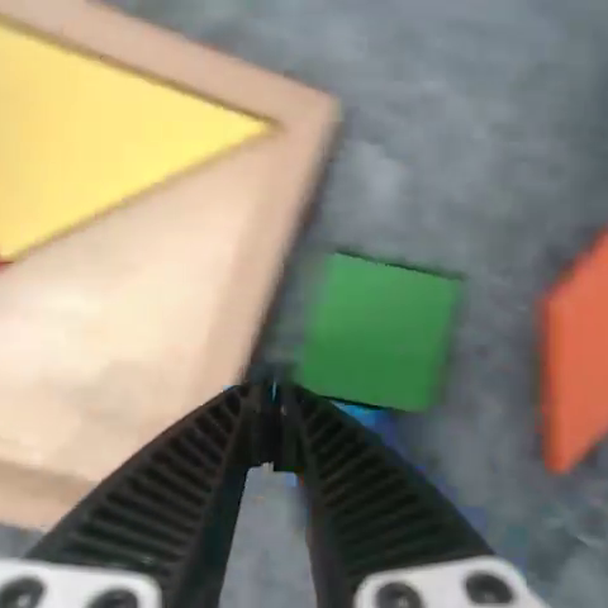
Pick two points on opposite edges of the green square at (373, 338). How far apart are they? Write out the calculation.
Physical size ≈ 3.6 cm
Endpoints: (360, 404), (390, 262)
Apparent size = √((390 - 360)² + (404 - 262)²) = 145 px
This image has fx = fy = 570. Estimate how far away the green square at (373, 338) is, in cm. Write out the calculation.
Depth = focal length · physical size / apparent size = 570 · 3.6 / 145 = 14.2 cm
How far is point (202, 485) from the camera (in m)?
0.092
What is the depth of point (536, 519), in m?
0.163
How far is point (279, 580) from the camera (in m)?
0.158
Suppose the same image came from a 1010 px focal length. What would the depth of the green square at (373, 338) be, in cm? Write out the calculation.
Depth = focal length · physical size / apparent size = 1010 · 3.6 / 145 = 25.1 cm
